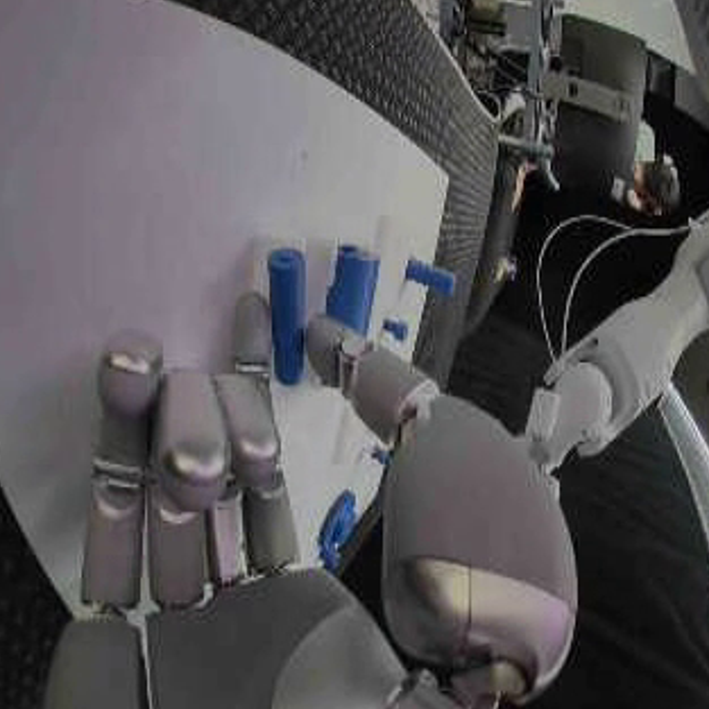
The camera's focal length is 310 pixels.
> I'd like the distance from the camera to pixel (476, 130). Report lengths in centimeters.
Around 40.1 centimeters.
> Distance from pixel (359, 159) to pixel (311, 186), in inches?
Looks like 1.8 inches.
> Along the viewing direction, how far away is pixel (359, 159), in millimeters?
It's 172 millimeters away.
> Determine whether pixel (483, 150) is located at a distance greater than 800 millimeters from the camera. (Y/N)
N
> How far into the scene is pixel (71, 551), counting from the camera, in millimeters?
Its depth is about 72 millimeters.
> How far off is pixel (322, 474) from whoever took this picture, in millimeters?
252 millimeters, roughly.
